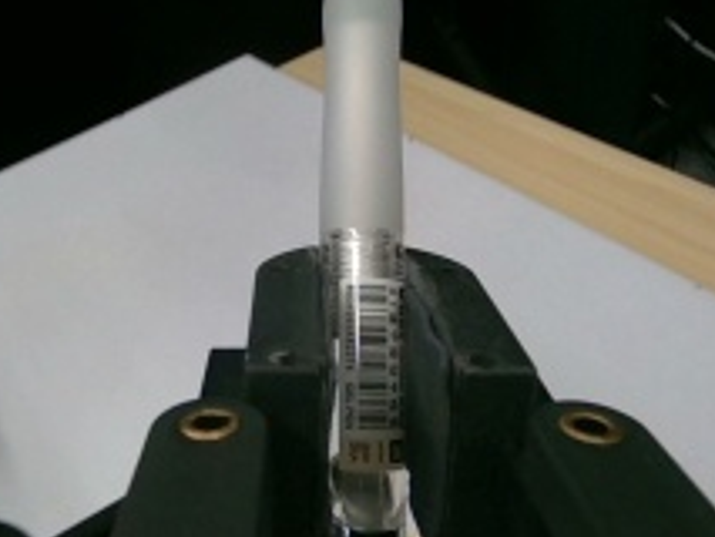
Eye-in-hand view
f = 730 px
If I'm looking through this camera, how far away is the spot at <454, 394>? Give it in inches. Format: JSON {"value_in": 2.8}
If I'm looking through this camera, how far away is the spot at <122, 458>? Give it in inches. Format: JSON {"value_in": 12.5}
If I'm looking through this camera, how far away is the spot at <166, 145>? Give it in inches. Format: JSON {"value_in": 20.4}
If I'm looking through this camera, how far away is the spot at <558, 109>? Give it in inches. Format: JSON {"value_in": 56.3}
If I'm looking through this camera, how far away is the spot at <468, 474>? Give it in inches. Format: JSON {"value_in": 2.9}
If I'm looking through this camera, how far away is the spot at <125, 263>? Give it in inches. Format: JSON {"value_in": 16.6}
